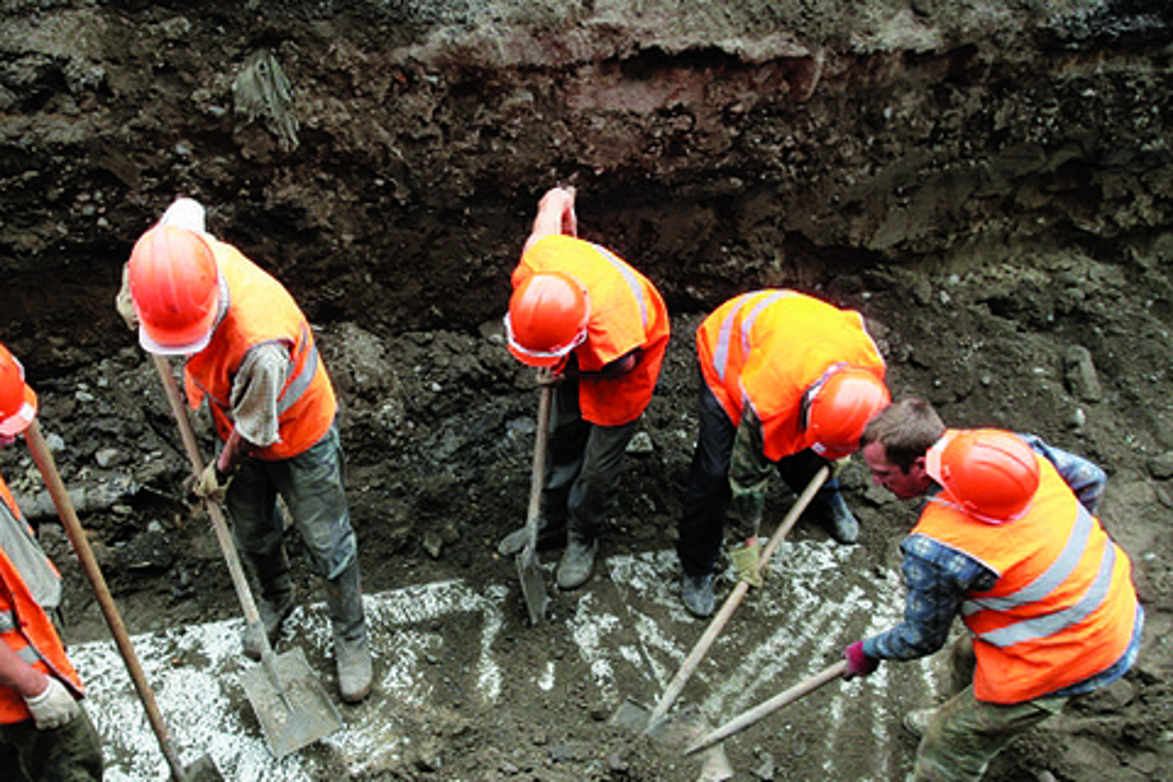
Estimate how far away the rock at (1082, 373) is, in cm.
474.2
